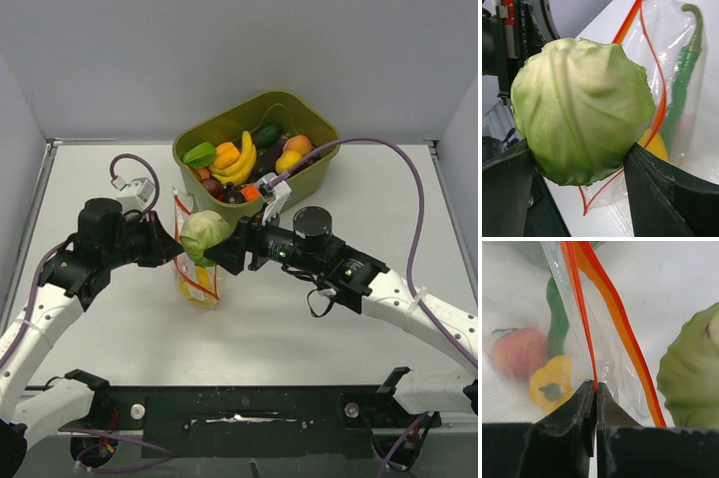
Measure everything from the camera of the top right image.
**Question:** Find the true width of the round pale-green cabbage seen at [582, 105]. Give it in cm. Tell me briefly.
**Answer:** Probably around 8.2 centimeters.

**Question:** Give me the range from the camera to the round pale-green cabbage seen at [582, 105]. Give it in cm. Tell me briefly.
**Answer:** Around 10.8 centimeters.

